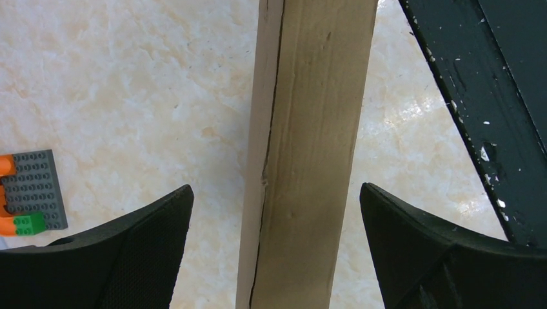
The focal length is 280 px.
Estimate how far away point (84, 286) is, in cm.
6.5
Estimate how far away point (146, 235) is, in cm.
9.6
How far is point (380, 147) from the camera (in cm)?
33.7
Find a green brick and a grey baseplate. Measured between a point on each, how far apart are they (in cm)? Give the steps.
Green brick: at (29, 222), depth ≈ 42.2 cm
Grey baseplate: at (33, 190), depth ≈ 43.5 cm
Difference in the image plane ≈ 4.8 cm
Depth difference = 43.5 − 42.2 = 1.3 cm
Total distance = √(difference in the image plane² + depth difference²) = √(4.8² + 1.3²) = 5.0 cm
